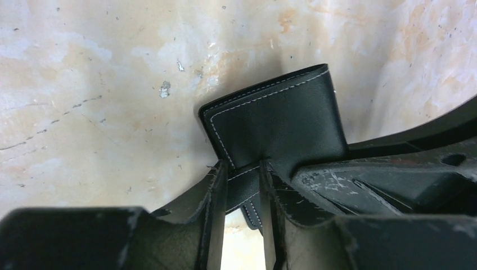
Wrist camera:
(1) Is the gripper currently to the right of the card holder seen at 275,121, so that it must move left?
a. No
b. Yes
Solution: a. No
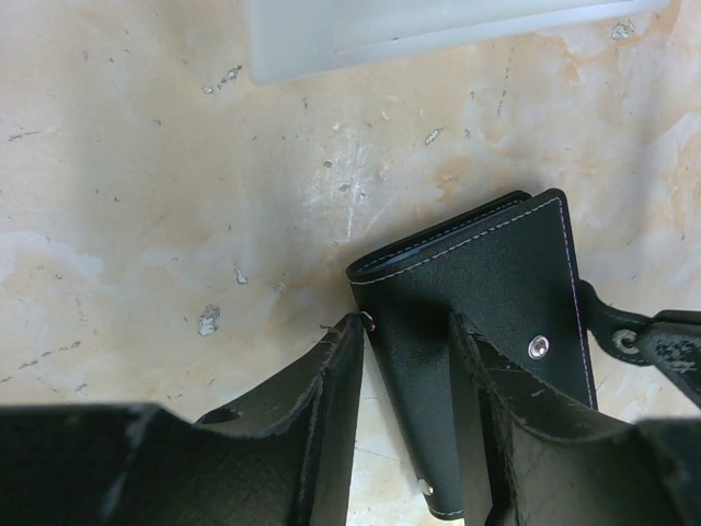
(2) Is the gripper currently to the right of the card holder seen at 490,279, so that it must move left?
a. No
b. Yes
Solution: a. No
